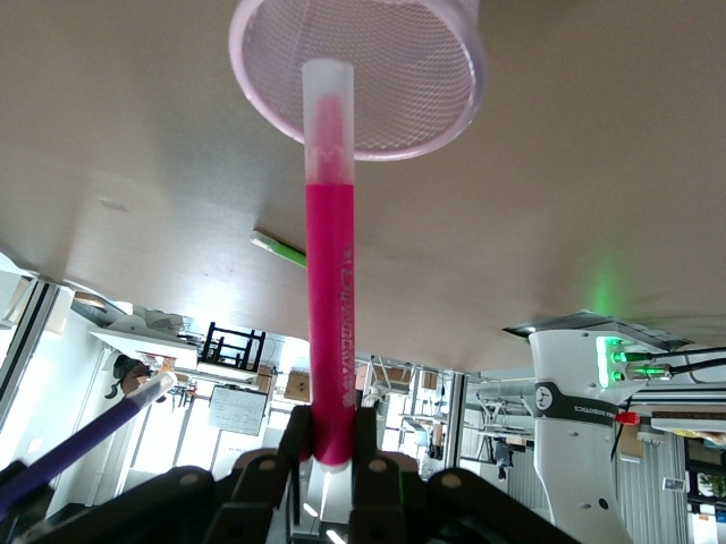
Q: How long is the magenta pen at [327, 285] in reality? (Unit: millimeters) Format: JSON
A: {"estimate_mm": 128}
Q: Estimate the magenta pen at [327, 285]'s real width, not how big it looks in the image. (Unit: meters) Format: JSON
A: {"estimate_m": 0.015}
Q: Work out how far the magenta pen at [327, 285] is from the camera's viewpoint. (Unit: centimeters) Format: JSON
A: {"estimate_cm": 13.8}
